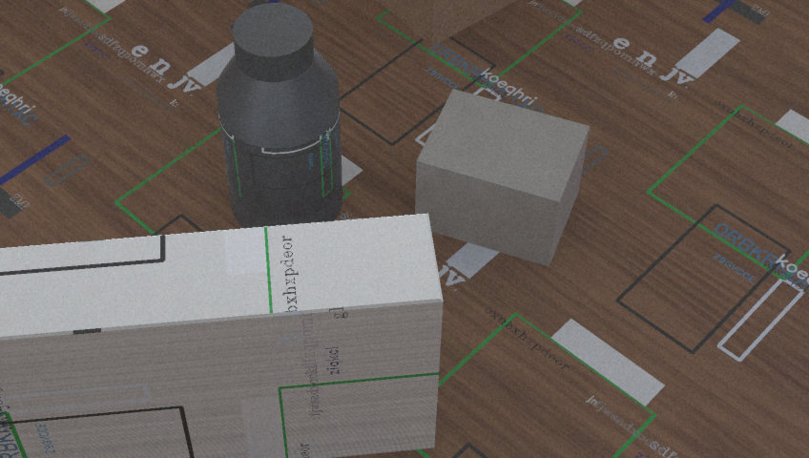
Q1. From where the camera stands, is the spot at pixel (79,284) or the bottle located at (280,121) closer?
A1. The spot at pixel (79,284)

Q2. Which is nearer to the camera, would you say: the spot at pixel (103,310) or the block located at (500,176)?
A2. The spot at pixel (103,310)

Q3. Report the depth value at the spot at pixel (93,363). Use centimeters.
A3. Roughly 42.7 centimeters

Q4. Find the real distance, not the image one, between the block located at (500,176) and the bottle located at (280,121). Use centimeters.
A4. Roughly 9.1 centimeters

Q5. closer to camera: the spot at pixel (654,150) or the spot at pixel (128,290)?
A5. The spot at pixel (128,290)

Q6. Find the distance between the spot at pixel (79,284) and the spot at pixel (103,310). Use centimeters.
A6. Roughly 1.4 centimeters

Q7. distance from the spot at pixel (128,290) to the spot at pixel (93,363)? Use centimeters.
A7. Roughly 2.7 centimeters

